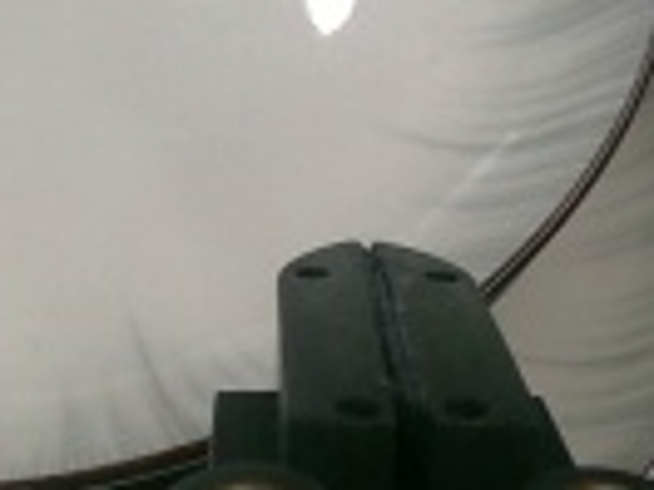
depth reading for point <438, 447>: 7.8 cm
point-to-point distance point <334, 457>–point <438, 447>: 0.8 cm
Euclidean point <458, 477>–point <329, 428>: 1.0 cm
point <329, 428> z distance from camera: 8.0 cm
